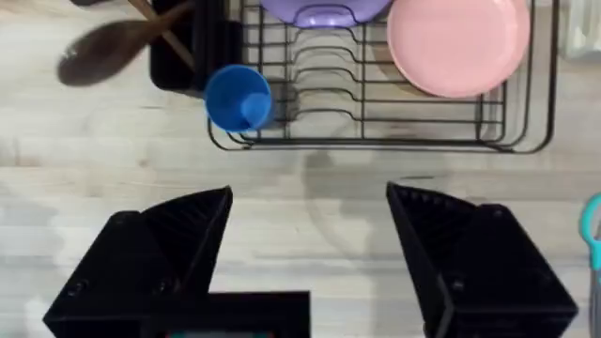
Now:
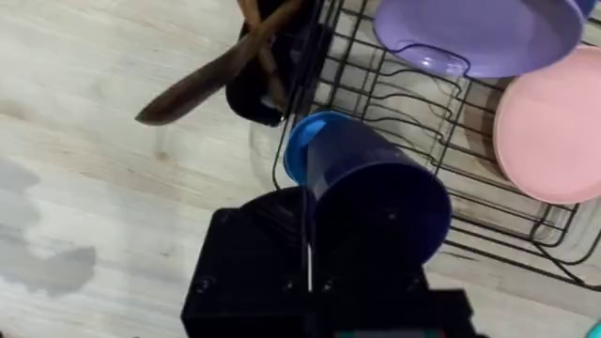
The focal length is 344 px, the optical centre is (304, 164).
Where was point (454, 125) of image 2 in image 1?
[362, 64]
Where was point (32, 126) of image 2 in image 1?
[45, 169]
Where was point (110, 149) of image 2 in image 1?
[104, 170]
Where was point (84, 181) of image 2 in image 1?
[90, 202]
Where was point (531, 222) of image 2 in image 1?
[473, 125]
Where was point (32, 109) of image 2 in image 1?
[43, 157]
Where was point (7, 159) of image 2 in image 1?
[33, 201]
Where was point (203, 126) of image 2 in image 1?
[168, 130]
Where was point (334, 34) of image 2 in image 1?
[244, 26]
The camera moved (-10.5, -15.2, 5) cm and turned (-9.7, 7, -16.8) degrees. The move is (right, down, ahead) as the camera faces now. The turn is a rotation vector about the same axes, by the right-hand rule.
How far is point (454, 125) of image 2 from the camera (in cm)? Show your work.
Same point in image 1: (362, 64)
Lens distortion: small
Without the rotation = (362, 64) rotated by (9.7, -7, 16.8) degrees = (358, 17)
Shift in y = 17 - 125 = -108 px
Pixels from centre = 17 - 164 = -147 px
Depth = (focal length · move down - pixels from centre · move ahead) / shift = (344 · (-15.2) - (-147) · 5) / (-108) = (-5228.8 - (-735)) / (-108) = -4493.8 / (-108) = 41.6 cm
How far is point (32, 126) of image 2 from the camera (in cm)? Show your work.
Same point in image 1: (45, 169)
Lens distortion: small
Without the rotation = (45, 169) rotated by (9.7, -7, 16.8) degrees = (-17, 15)
Shift in y = 15 - 126 = -111 px
Pixels from centre = 15 - 164 = -149 px
Depth = (focal length · move down - pixels from centre · move ahead) / shift = (344 · (-15.2) - (-149) · 5) / (-111) = (-5228.8 - (-745)) / (-111) = -4483.8 / (-111) = 40.4 cm
